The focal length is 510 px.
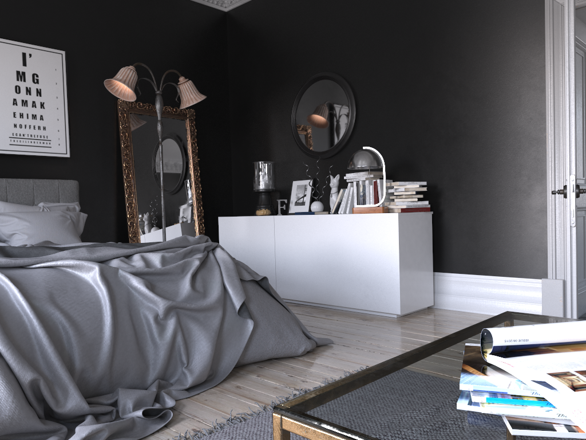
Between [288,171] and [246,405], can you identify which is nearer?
[246,405]

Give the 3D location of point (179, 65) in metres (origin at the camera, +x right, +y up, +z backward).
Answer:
(-1.36, 1.96, -6.06)

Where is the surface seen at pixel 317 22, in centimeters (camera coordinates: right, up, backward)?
(27, 225, -550)

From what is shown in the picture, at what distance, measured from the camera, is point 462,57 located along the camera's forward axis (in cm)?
439

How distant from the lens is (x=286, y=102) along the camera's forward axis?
5890mm

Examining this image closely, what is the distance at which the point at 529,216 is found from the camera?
4.06m

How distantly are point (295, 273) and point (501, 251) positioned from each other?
189 cm

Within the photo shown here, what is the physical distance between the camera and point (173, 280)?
2.91 meters

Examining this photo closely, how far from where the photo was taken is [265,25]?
6.08 metres

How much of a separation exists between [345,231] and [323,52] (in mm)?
2135

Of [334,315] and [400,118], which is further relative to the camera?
[400,118]

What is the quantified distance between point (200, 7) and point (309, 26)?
1.57 meters

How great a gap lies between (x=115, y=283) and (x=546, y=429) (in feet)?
7.66

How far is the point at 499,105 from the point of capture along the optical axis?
4186 mm

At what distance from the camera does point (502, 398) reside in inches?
29.9

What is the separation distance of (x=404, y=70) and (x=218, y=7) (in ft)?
9.56

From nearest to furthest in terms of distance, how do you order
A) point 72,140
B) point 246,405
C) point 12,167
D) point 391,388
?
point 391,388, point 246,405, point 12,167, point 72,140

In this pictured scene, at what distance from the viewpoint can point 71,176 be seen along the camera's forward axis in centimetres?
515

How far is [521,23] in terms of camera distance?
13.2 ft

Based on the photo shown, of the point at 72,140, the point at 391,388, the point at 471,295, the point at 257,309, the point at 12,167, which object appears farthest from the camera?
the point at 72,140

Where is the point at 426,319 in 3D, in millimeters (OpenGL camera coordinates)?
(1092, -736, -4164)

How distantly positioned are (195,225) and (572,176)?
4.20 metres

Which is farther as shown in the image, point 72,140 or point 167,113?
point 167,113
